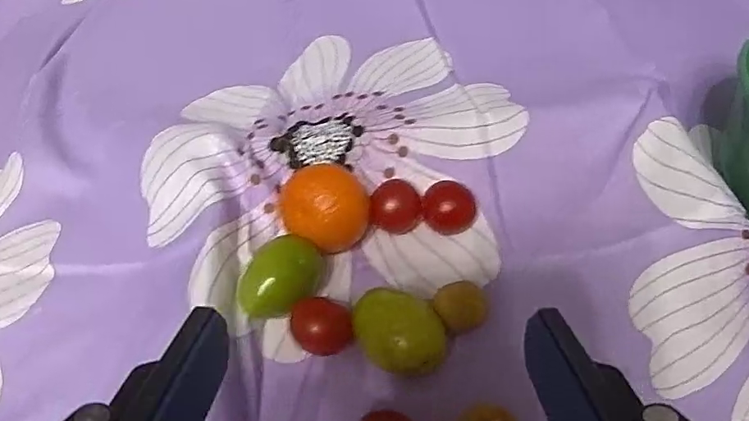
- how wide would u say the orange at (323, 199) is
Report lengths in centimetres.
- Around 4.6 centimetres
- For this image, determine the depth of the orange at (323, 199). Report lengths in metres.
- Around 0.241 metres
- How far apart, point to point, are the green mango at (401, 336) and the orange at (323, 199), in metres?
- Around 0.078 metres
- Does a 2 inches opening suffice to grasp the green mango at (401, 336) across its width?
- Yep
